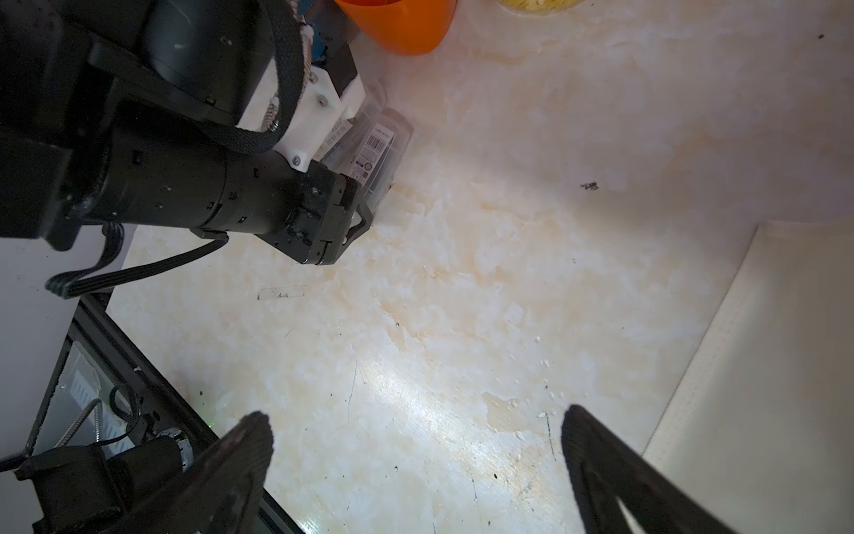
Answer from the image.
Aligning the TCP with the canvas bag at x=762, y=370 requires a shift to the right.
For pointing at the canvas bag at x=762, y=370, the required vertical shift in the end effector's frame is down.
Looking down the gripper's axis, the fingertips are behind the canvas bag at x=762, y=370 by 8.8 centimetres.
